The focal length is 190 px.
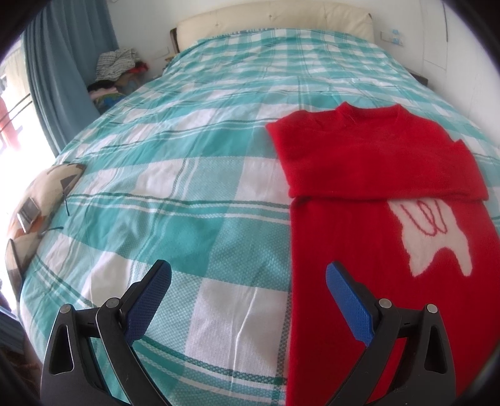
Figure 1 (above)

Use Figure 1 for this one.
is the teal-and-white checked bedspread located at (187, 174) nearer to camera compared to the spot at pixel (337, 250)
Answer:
No
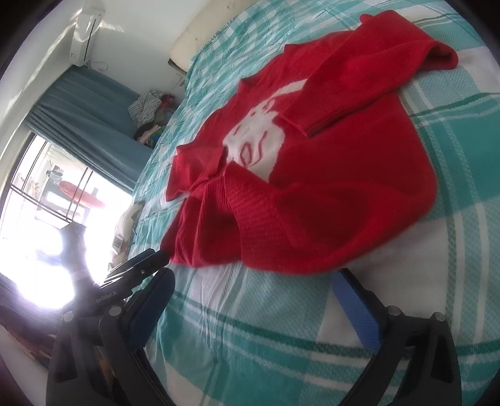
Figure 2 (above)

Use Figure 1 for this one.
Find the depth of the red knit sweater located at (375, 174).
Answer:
19.2 centimeters
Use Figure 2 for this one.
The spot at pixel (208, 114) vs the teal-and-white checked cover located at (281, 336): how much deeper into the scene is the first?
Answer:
35.1 centimeters
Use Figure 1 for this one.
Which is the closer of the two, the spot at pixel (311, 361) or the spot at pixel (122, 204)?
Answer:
The spot at pixel (311, 361)
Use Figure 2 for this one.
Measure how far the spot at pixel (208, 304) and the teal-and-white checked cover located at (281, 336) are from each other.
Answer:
9.2 centimeters
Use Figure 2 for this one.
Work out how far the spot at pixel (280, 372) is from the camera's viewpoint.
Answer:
9.5 centimeters
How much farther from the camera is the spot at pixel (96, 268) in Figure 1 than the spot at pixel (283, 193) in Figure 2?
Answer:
7.1 centimeters
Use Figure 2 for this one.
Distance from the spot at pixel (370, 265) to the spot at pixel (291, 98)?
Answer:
21.1 centimeters
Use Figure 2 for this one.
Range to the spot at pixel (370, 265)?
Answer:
9.0 centimeters
